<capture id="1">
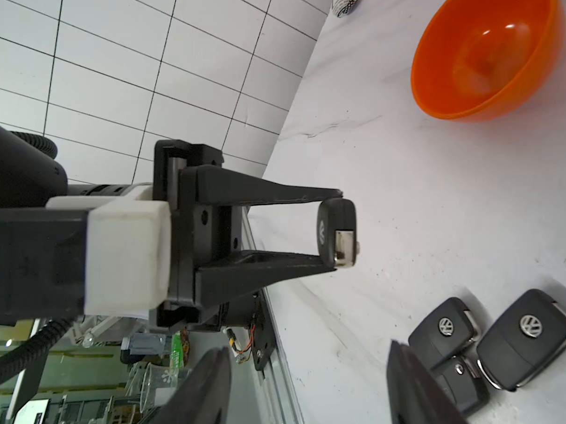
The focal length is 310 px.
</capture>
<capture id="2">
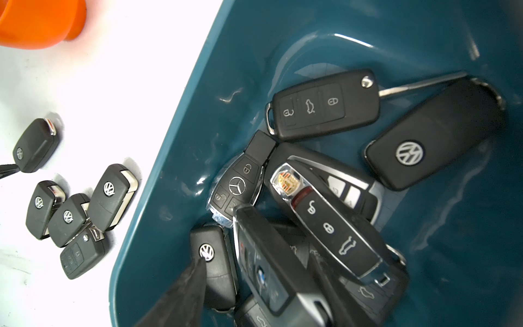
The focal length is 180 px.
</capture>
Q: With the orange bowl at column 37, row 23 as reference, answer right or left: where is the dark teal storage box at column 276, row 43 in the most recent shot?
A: right
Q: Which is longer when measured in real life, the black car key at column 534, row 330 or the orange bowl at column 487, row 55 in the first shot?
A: orange bowl
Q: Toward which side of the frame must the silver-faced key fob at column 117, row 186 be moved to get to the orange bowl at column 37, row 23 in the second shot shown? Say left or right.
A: left
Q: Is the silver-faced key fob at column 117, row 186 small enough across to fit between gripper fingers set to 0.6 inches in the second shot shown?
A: No
